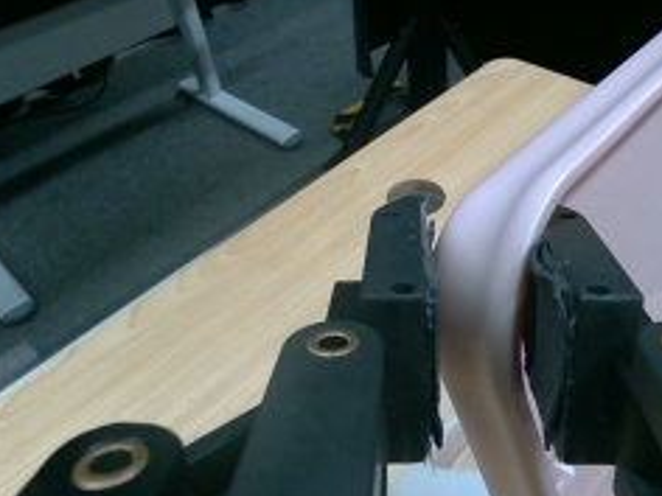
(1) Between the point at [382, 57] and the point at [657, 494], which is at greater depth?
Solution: the point at [382, 57]
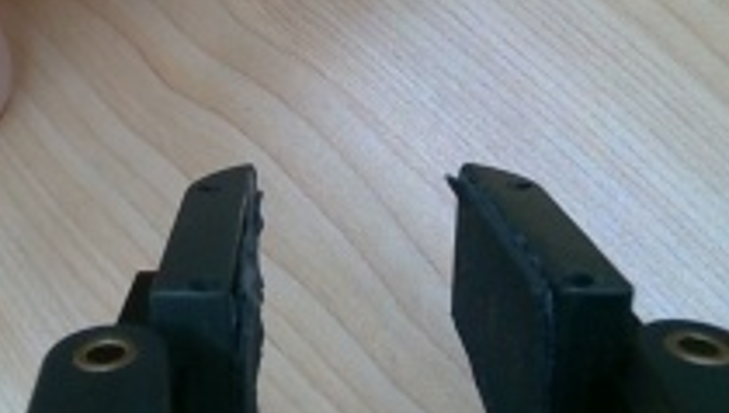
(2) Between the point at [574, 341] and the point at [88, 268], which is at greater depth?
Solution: the point at [88, 268]
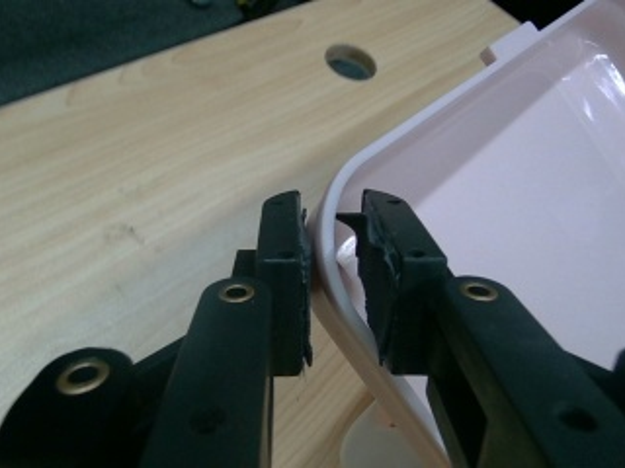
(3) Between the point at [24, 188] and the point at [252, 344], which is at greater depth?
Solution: the point at [24, 188]
